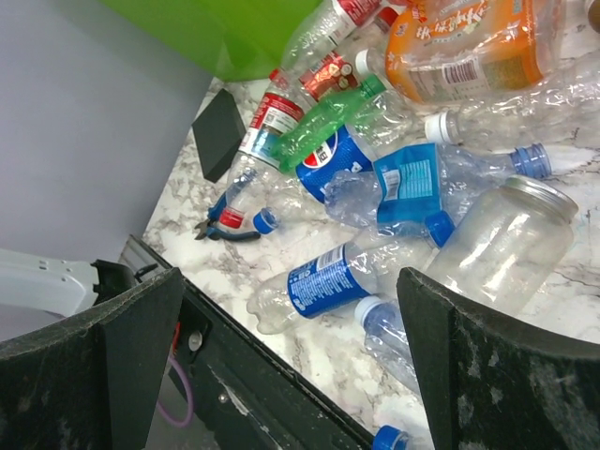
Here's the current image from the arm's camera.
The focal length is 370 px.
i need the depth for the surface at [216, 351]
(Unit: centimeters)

Somewhere near 51.4 centimeters.

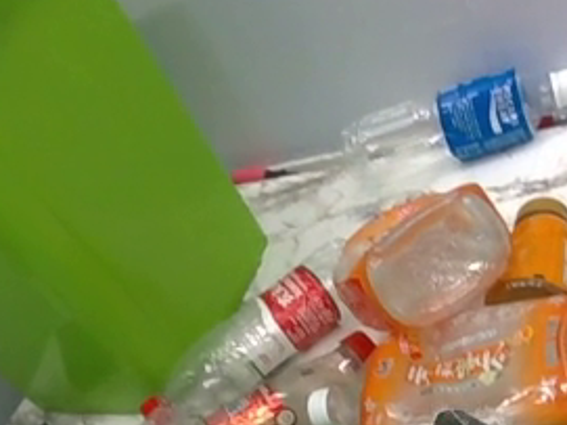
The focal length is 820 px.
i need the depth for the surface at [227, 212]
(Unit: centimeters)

Somewhere near 80.6 centimeters.

